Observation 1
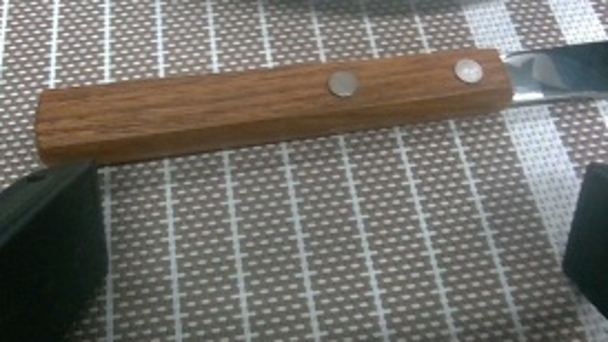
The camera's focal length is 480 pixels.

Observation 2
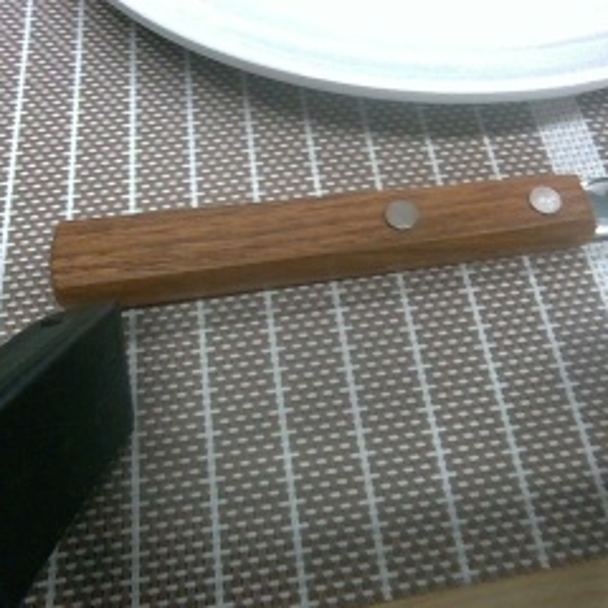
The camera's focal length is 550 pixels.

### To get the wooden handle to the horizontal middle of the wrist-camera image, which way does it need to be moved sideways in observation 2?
right

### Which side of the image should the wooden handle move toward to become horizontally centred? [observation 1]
right

